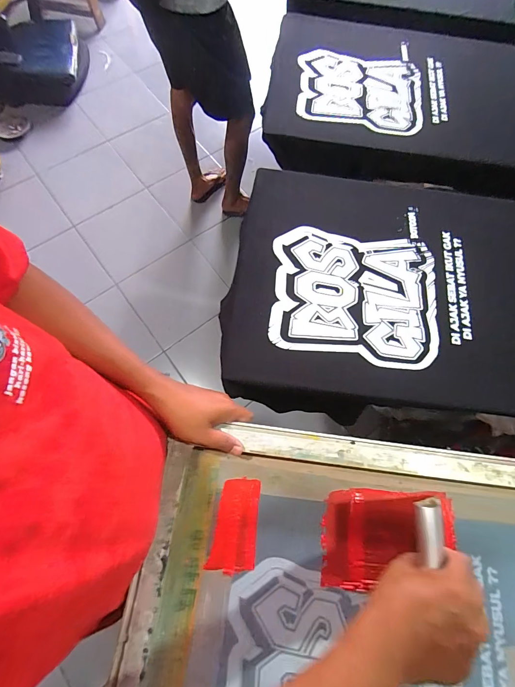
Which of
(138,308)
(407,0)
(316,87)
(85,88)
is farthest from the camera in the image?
(85,88)

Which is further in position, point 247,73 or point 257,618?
point 247,73

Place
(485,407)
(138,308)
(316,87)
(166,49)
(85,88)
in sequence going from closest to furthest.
(485,407) < (316,87) < (166,49) < (138,308) < (85,88)

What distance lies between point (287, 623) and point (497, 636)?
0.812 feet

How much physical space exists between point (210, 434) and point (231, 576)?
0.544ft

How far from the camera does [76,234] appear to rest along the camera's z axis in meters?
1.564

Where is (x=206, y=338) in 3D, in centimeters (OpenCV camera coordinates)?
(-21.6, -3.1, 143.8)

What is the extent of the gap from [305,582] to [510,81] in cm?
109.9

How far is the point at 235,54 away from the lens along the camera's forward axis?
2.930 ft

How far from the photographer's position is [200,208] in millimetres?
1618

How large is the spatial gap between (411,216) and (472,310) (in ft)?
0.639

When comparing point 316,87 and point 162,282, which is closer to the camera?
point 316,87

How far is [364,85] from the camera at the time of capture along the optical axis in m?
0.643

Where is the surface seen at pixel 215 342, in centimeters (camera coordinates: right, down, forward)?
(-18.0, -1.2, 143.6)

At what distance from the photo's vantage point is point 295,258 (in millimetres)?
536

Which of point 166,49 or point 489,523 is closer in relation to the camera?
point 489,523

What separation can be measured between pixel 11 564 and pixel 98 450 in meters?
0.094

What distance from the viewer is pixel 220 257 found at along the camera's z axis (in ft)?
5.175

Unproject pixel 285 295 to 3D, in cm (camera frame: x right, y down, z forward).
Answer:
(4.6, -7.9, 51.8)

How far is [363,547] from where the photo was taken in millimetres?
419

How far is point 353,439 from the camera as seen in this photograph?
436 mm

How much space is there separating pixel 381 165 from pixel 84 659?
1687mm

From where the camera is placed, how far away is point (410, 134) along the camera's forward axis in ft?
2.006
